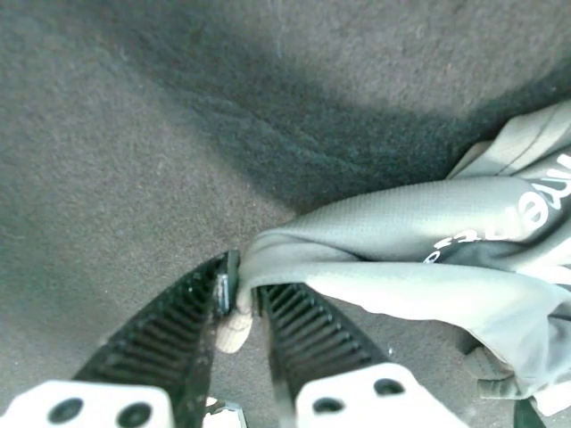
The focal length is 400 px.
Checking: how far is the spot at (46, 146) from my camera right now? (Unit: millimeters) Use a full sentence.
The spot at (46, 146) sits 175 millimeters from the camera.
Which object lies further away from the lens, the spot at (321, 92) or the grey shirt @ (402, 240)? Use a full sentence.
Between the spot at (321, 92) and the grey shirt @ (402, 240), the greater distance from the camera belongs to the spot at (321, 92).
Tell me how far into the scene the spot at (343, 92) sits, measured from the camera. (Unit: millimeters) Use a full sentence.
The estimated depth of the spot at (343, 92) from the camera is 167 millimeters.
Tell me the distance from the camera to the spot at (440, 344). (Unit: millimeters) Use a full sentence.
The spot at (440, 344) appears at a camera distance of 231 millimeters.
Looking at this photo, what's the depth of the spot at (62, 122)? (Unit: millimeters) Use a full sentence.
From the lens, the spot at (62, 122) is about 171 millimeters away.
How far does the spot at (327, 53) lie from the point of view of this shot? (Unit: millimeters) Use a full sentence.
The camera sees the spot at (327, 53) at a depth of 161 millimeters.
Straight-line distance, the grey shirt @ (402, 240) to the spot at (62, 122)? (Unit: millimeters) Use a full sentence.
A straight line from the grey shirt @ (402, 240) to the spot at (62, 122) would be 147 millimeters long.
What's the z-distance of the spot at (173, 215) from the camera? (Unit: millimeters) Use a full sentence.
The depth of the spot at (173, 215) is 192 millimeters.
